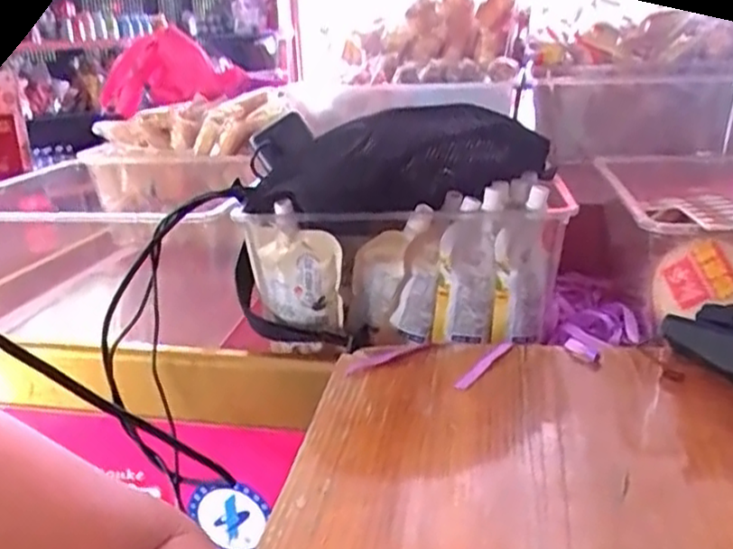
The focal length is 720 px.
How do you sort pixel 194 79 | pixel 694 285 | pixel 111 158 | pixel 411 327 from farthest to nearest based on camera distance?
pixel 194 79 > pixel 111 158 > pixel 411 327 > pixel 694 285

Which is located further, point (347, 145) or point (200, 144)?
point (200, 144)

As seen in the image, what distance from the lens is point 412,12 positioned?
3.707 feet

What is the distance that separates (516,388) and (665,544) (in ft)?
0.573

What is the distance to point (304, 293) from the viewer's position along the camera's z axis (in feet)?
2.151

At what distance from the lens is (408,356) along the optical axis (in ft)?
1.909

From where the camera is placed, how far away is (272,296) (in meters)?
0.667

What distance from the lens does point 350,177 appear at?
613 mm

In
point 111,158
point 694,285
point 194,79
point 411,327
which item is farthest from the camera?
point 194,79

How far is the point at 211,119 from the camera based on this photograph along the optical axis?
98.7cm

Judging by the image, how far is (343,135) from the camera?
2.067 feet

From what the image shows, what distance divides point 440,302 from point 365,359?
0.339ft

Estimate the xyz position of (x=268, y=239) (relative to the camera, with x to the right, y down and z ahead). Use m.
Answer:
(-0.088, -0.031, 0.647)

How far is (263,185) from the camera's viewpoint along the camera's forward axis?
0.638 meters

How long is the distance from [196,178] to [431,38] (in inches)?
18.87

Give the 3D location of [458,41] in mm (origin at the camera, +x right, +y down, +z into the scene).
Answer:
(155, -394, 1222)

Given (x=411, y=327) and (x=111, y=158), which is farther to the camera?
(x=111, y=158)

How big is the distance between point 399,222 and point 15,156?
2.022 m

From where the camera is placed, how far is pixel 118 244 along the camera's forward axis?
1.022 m

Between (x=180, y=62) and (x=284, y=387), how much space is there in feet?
2.523

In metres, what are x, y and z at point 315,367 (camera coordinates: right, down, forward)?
(-0.045, 0.081, 0.630)

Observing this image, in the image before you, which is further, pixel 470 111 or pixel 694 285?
pixel 470 111

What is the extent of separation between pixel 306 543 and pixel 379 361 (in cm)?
22.8
